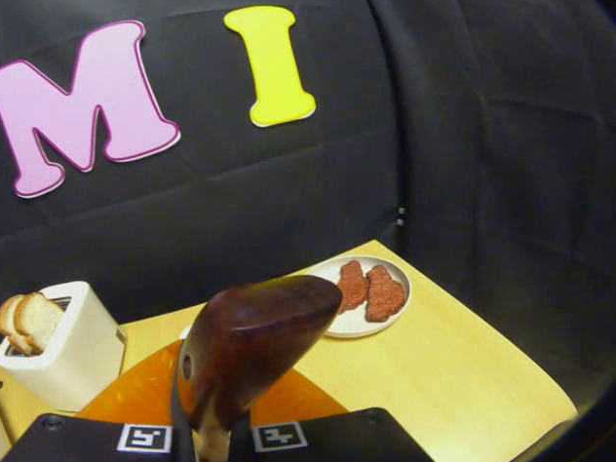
is pixel (75, 370) behind the spoon located at (250, 347) depth-wise
(yes/no)
=> Yes.
Does the gap between the lens and pixel (173, 88) exceed 38 inches? (yes/no)
=> No.
i need the depth for pixel (350, 151)
In inches, please. Number only.
=> 29.6
What's the camera depth reading for pixel (22, 91) in inches? Number only.
=> 12.9
